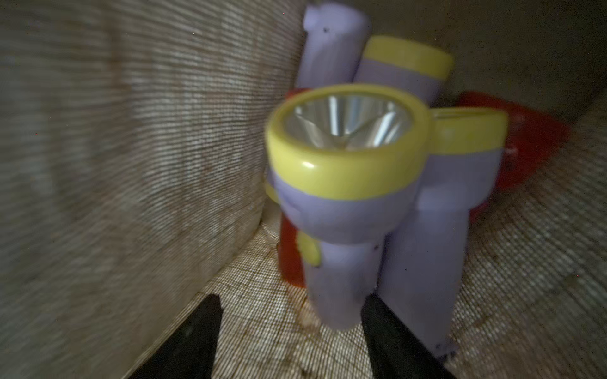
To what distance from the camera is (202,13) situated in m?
0.068

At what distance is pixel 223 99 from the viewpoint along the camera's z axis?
90mm

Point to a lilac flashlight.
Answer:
[345,183]

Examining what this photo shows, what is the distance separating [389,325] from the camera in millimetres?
73

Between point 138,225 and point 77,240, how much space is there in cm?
1.7

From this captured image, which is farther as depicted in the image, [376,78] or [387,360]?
[376,78]

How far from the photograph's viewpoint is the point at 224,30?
0.077 meters

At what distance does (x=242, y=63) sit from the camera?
90 mm

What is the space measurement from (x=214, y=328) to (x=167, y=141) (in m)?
0.073

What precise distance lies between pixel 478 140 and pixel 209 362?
127 millimetres

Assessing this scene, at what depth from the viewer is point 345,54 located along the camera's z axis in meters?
0.110

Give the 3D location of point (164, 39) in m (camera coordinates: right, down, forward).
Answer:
(-0.038, -0.040, 0.062)

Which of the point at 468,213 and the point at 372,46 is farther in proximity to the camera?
the point at 372,46

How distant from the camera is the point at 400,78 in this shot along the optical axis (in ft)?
0.338

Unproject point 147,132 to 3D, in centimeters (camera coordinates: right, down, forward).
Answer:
(-4.8, -1.6, 6.9)

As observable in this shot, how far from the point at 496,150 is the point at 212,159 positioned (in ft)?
0.373

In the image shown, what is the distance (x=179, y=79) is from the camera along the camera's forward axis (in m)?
0.071
